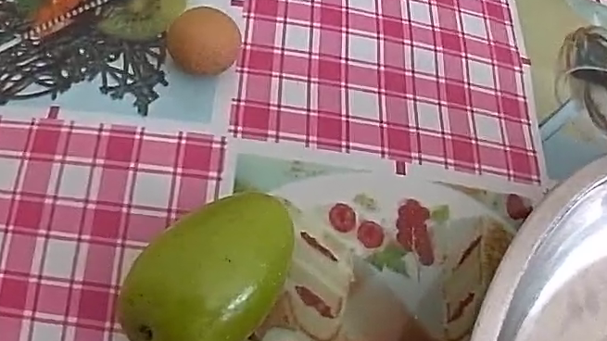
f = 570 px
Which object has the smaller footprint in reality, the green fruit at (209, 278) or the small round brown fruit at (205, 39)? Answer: The small round brown fruit.
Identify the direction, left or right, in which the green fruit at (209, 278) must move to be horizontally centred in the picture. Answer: Right.
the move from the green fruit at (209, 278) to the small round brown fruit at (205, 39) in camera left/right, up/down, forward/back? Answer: 0.5 centimeters to the left, 7.8 centimeters up, 4.2 centimeters forward.
